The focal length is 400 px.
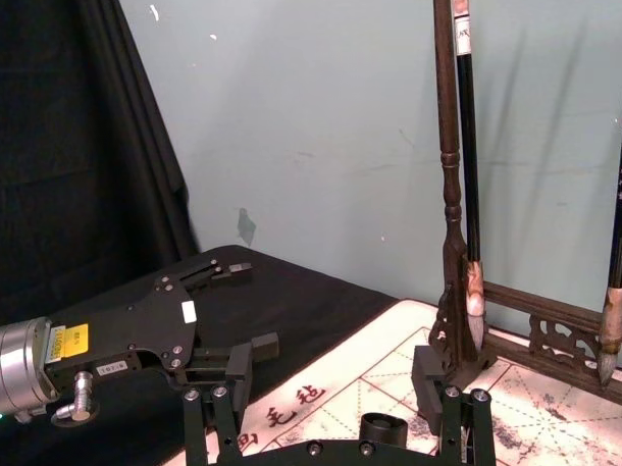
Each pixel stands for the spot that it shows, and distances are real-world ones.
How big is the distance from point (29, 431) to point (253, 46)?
20.52 inches

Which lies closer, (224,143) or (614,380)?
(614,380)

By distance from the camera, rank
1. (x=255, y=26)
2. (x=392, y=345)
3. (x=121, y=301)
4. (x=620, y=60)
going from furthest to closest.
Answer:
1. (x=121, y=301)
2. (x=255, y=26)
3. (x=392, y=345)
4. (x=620, y=60)

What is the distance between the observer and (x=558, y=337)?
0.880 ft

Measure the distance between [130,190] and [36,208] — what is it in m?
0.171

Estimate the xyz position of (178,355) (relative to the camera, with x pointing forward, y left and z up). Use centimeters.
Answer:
(26.3, 8.6, -8.0)

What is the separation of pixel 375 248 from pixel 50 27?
0.729 m

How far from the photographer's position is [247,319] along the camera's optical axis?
1.707ft

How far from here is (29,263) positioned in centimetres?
74.6

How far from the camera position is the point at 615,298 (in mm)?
219

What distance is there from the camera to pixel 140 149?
814mm

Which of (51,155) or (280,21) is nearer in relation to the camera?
(280,21)

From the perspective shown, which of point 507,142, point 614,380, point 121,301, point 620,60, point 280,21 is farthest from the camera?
point 121,301

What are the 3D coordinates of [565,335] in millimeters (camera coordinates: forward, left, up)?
(265, -170, -69)

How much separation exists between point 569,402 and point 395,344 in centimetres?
15.9

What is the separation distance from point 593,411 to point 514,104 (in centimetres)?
25.0

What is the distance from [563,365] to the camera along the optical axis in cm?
27.0

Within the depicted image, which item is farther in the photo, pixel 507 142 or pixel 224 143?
pixel 224 143

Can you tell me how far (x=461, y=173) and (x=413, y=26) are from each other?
0.539ft

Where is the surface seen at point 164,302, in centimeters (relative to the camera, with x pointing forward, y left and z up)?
(29.2, 10.6, -5.1)

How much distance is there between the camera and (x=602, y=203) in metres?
0.311

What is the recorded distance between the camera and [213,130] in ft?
2.332

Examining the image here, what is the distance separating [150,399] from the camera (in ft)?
1.338
